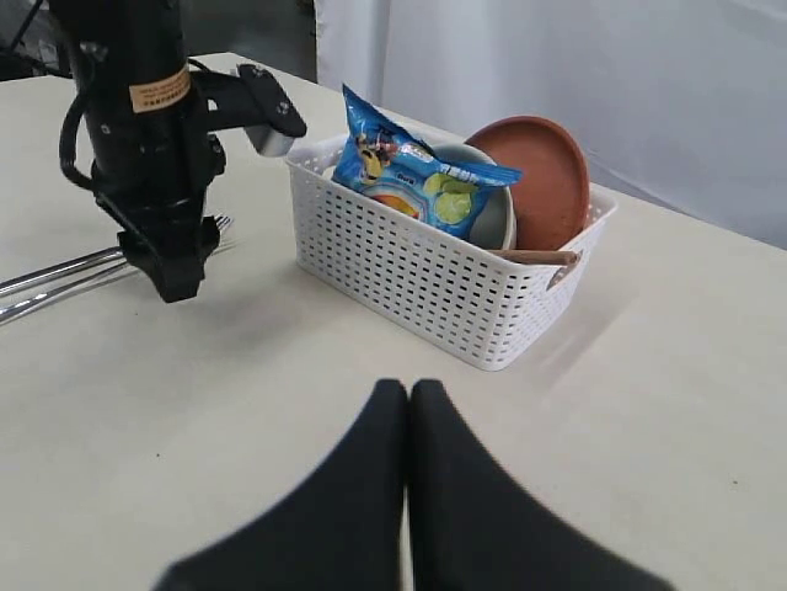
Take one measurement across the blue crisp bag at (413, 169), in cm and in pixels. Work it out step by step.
Actual size ≈ 4.6 cm
Edges: (395, 208), (426, 144)
Size in the image = √((426 - 395)² + (208 - 144)²) = 71 px
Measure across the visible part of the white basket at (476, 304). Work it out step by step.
Actual size ≈ 21.6 cm
Edges: (296, 226), (574, 288)
Size in the image = √((574 - 296)² + (288 - 226)²) = 285 px
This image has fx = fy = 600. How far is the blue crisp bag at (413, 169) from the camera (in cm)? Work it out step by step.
Distance from the camera = focal length × actual size / size in the image = 600 × 4.6 / 71 = 38.9 cm
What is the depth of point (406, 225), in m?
0.390
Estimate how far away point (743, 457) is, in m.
0.370
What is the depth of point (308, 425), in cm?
35.7
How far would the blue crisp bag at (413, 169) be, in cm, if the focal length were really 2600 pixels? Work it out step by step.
Distance from the camera = focal length × actual size / size in the image = 2600 × 4.6 / 71 = 168.5 cm
